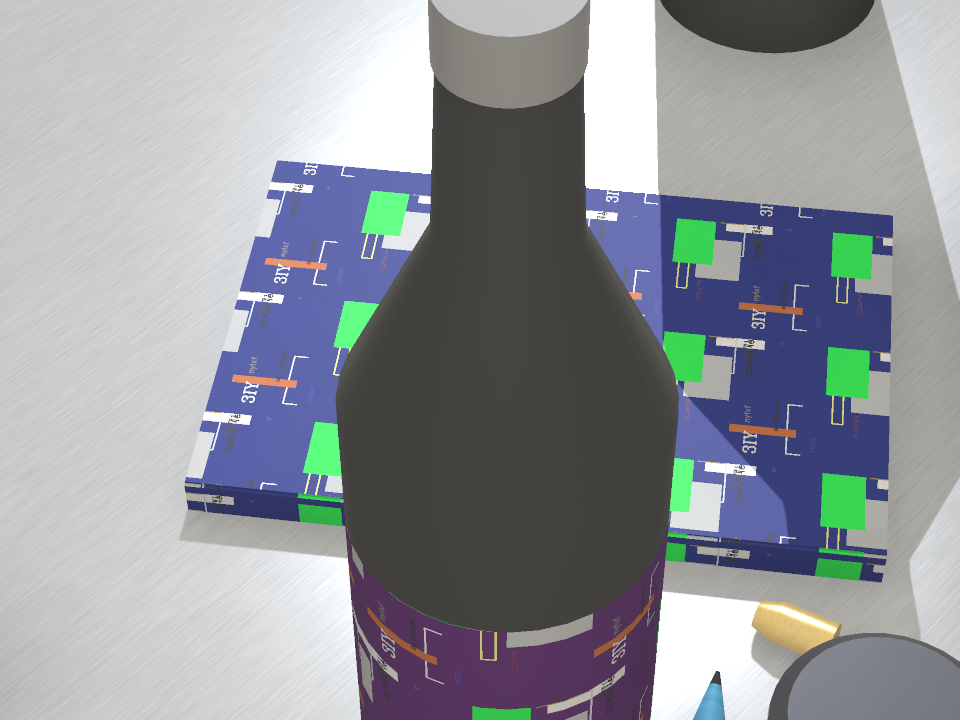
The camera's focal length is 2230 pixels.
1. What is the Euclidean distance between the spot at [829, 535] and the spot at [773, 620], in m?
0.036 m
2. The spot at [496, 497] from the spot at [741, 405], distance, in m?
0.267 m
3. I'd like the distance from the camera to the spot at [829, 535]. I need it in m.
0.684 m
